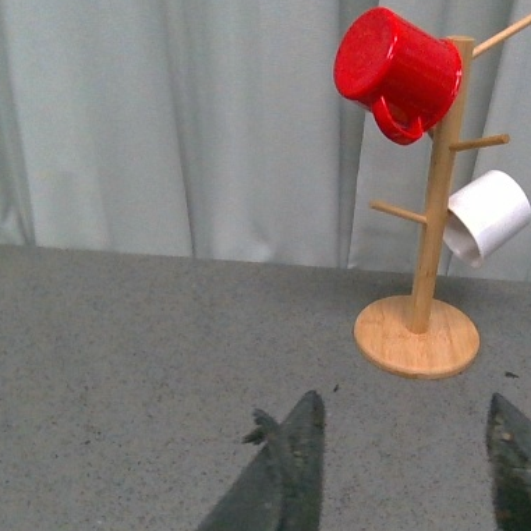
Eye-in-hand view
In the image, the red mug near (x=397, y=70) is, relative to the cup near (x=491, y=209), on the left.
The direction the wooden mug tree near (x=413, y=335) must move sideways to be horizontally centred in the image is left.
Toward the cup near (x=491, y=209), the wooden mug tree near (x=413, y=335) must move in the image in this vertical direction: up.
Pushing the red mug near (x=397, y=70) to the wooden mug tree near (x=413, y=335) moves it, in depth from the camera, farther
Vertical direction of the cup near (x=491, y=209) from the red mug near (x=397, y=70) in the frame: down
